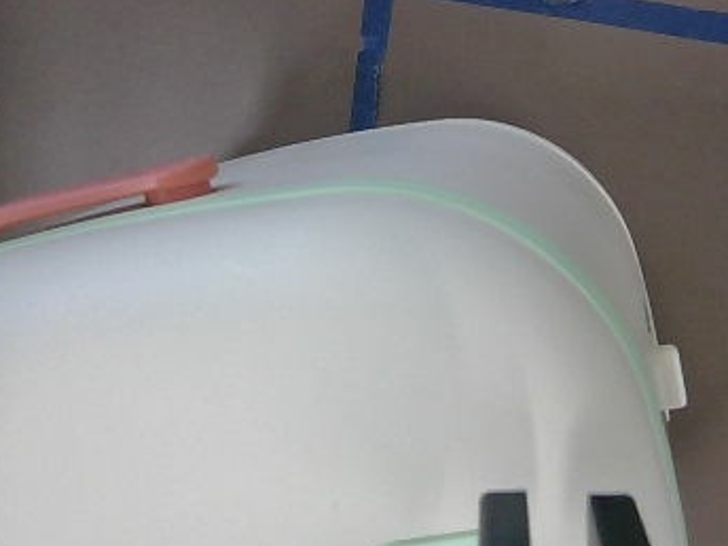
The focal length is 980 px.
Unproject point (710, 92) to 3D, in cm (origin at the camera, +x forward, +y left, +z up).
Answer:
(31.1, -11.5, 6.0)

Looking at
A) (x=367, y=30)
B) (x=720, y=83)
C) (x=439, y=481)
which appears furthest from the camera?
(x=367, y=30)

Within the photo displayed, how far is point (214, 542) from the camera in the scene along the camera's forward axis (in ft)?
0.61

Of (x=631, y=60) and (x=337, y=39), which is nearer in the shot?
(x=631, y=60)

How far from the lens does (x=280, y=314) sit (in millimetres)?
179

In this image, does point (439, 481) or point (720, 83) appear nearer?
point (439, 481)

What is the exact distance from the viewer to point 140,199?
0.22m

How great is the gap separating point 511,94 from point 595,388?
0.572 feet

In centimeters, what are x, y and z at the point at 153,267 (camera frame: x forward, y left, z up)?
(19.1, 3.9, 0.1)

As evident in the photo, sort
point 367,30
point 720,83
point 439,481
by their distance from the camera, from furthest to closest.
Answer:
point 367,30, point 720,83, point 439,481

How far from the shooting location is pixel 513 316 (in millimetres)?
175

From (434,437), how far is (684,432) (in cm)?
20.7

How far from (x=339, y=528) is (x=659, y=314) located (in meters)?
0.20

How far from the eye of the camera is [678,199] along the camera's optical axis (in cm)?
32.5

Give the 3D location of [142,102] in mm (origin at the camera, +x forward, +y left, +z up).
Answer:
(370, 81, 63)

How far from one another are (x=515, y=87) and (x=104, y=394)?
0.19 metres

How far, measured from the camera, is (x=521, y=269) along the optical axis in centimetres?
18.1

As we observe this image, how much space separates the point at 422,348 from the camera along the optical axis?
0.17m

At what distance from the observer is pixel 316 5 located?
1.117 ft

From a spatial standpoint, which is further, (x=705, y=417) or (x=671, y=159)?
(x=705, y=417)

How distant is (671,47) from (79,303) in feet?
0.69

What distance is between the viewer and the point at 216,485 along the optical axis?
183 mm

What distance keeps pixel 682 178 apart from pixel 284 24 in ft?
0.49
